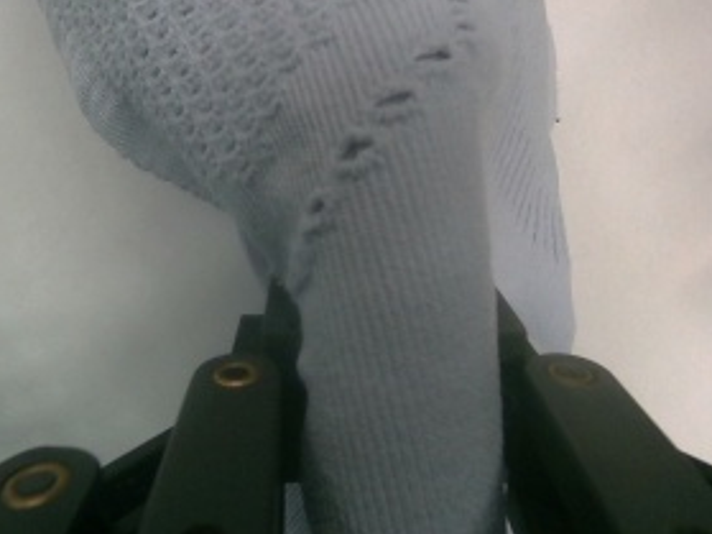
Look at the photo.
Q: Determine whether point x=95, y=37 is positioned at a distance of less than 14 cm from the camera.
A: Yes.
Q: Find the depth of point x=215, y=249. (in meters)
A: The distance between the lens and point x=215, y=249 is 0.180 m.
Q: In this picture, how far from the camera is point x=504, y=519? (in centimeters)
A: Point x=504, y=519 lies at roughly 7.5 cm from the camera.
